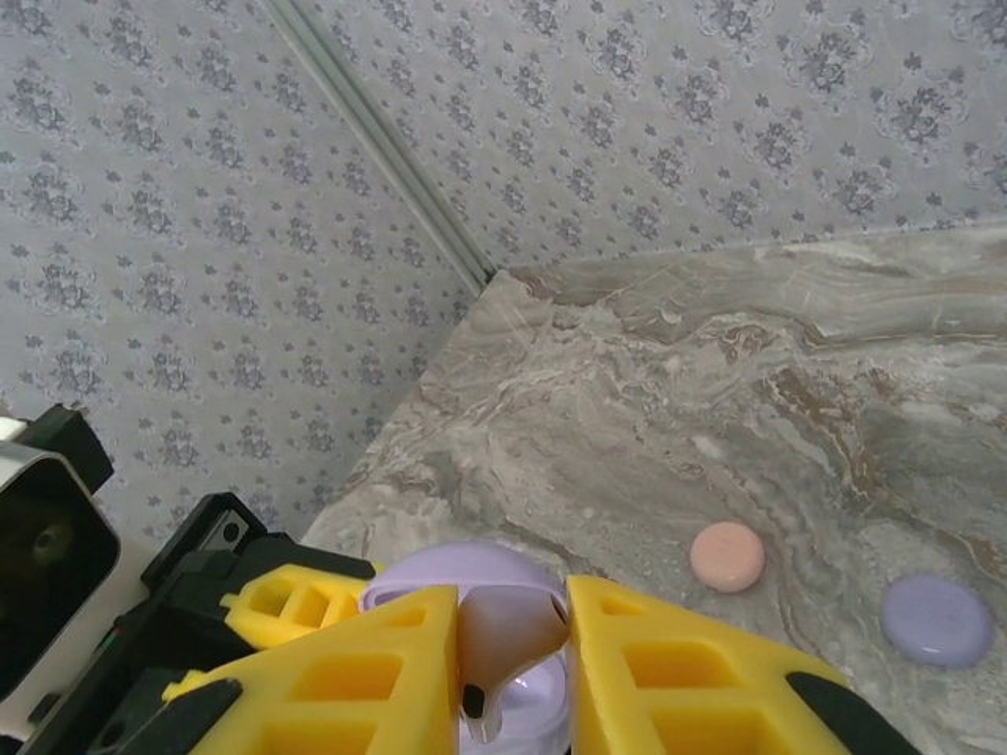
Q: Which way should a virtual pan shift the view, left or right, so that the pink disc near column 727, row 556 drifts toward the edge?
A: Left
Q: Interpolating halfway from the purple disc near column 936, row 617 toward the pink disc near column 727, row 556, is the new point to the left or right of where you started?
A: Left
